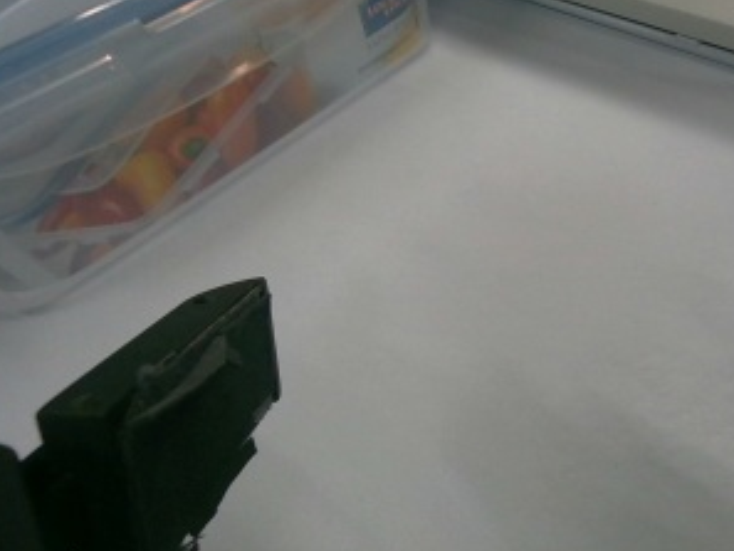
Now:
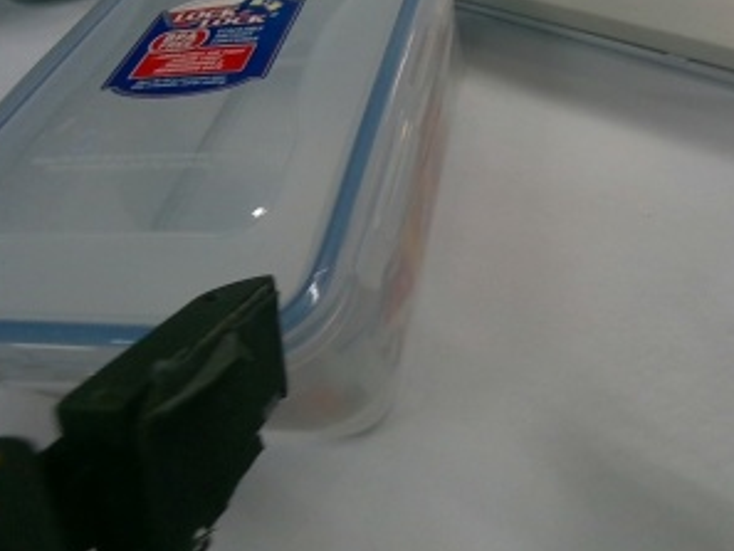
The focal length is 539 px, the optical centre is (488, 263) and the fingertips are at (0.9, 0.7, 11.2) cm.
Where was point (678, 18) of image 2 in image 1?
out of view
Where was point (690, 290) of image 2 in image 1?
[697, 285]
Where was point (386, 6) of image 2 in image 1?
out of view
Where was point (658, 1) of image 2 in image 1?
out of view
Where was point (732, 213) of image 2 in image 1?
out of view
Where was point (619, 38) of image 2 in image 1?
[620, 15]
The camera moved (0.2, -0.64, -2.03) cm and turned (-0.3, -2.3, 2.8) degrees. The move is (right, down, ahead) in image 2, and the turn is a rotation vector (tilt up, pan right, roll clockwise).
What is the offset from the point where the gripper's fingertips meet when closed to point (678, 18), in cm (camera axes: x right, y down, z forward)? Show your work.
In image 1: out of view, so can't triangulate
Depth ≈ 23.2 cm
Right of the camera ≈ 8.2 cm
Down from the camera ≈ -10.7 cm
From the fingertips = (right, down, depth) - fingertips = (8.2, -10.7, 23.2) - (0.9, 0.7, 11.2) = (7.3, -11.4, 12.0) cm
Between the fingers? no
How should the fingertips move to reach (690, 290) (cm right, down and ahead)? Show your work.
In image 1: (697, 285)
Lens distortion: small
Without the rotation = (697, 285) rotated by (0.3, 2.3, -2.8) degrees = (723, 272)
Parallax in x = 723 - 690 = 33 px
Pixels from centre = 723 - 488 = 235 px
Depth = (focal length × move right - pixels from centre × move ahead) / parallax = (539 × 0.2 - 235 × (-2.03)) / 33 = (107.8 - (-477.05)) / 33 = 584.85 / 33 = 17.7 cm
Right of the camera = (x - centre x) × depth / focal length = (690 - 488) × 17.7 / 539 = 6.6 cm
Down from the camera = (y - centre y) × depth / focal length = (290 - 263) × 17.7 / 539 = 0.9 cm
From the fingertips = (right, down, depth) - fingertips = (6.6, 0.9, 17.7) - (0.9, 0.7, 11.2) = (5.7, 0.2, 6.5) cm
Between the fingers? no
